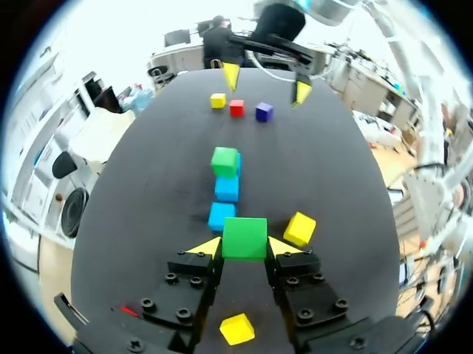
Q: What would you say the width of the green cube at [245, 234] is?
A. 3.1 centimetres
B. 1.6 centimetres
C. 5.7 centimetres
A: A.
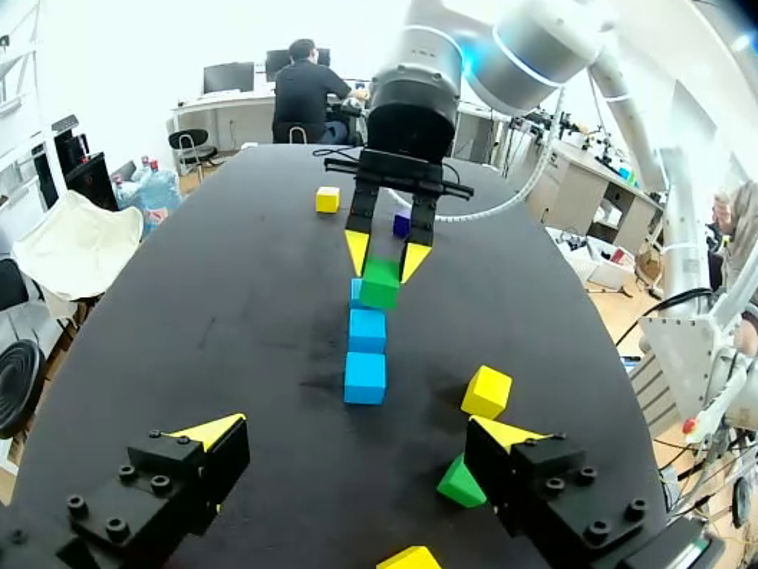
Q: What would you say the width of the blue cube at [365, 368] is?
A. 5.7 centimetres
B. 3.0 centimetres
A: B.
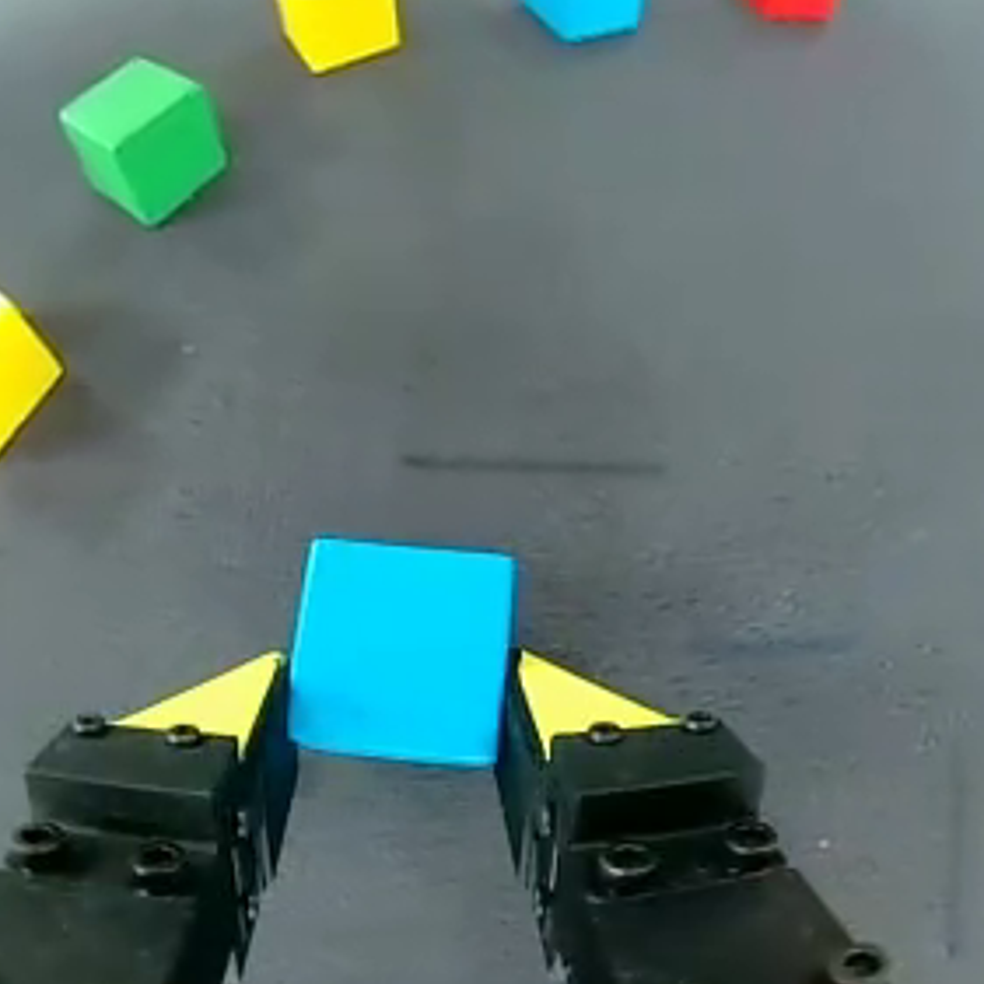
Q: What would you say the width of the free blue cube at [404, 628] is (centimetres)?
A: 2.9 centimetres.
